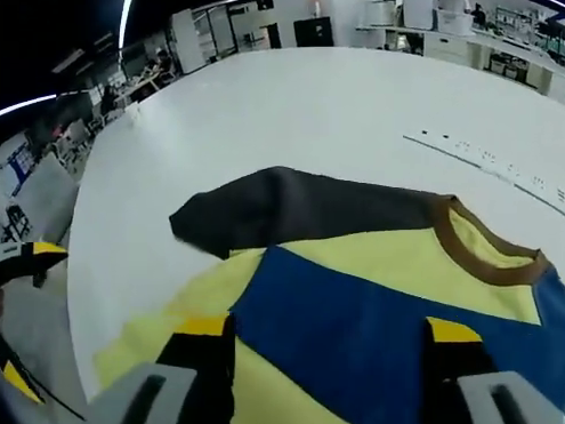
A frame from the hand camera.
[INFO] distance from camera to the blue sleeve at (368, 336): 14.6 cm
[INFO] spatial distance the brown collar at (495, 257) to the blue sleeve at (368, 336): 13.5 cm
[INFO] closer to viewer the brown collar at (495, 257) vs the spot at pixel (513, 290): The spot at pixel (513, 290)
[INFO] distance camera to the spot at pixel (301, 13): 203.9 cm
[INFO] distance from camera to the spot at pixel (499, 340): 10.4 cm
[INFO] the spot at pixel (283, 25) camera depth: 235.2 cm
